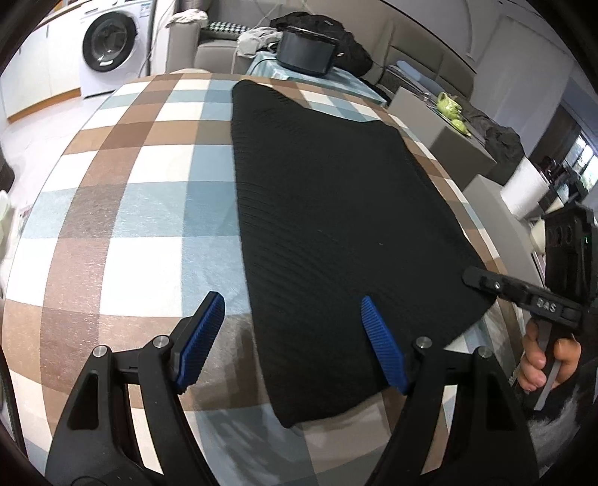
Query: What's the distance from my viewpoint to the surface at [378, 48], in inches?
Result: 73.4 inches from the camera.
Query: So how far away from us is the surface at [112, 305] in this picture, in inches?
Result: The camera is 5.1 inches from the surface at [112, 305].
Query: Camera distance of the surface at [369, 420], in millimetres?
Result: Approximately 129 millimetres.
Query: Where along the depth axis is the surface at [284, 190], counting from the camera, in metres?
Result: It's about 0.219 metres away.
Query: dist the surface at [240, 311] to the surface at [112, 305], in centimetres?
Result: Close to 10.2 centimetres.
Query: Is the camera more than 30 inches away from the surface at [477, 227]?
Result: no
